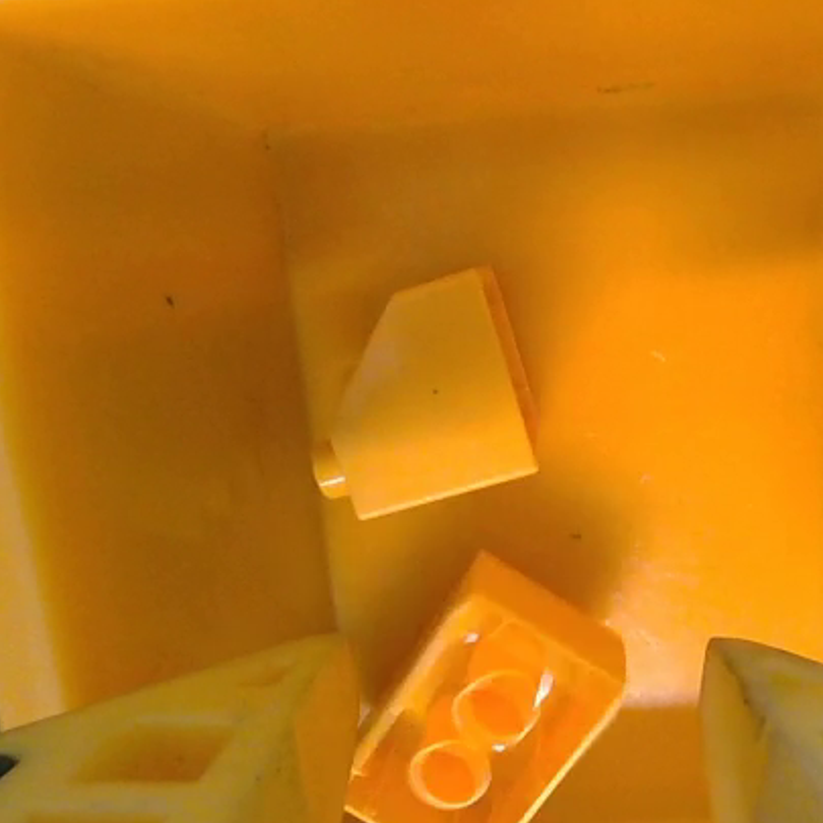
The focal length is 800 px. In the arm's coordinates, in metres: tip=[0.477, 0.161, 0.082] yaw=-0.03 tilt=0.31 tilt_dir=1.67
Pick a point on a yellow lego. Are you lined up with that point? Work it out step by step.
Yellow lego: at (513, 685)
Spot straight below the gripper: (543, 516)
Error right in the picture ≈ -0.005 m
Error up in the picture ≈ -0.026 m
Picture right, in the arm's axes = (cos(yaw), sin(yaw)) = (cos(-0.03), sin(-0.03)) = (1.000, -0.030)
Picture up, in the arm's axes = (-sin(yaw), cos(yaw)) = (0.030, 1.000)
Move = error right * picture right + error up * picture up = -0.005 * (1.000, -0.030) + (-0.026) * (0.030, 1.000) = (-0.006, -0.026) m
Target = tip + move = (0.477, 0.161) + (-0.006, -0.026) = (0.471, 0.135) m
Distance to move = sqrt((-0.006)^2 + (-0.026)^2) = 0.027 m
Lined up (within 0.02 m)? 0.027 >= 0.02, so no
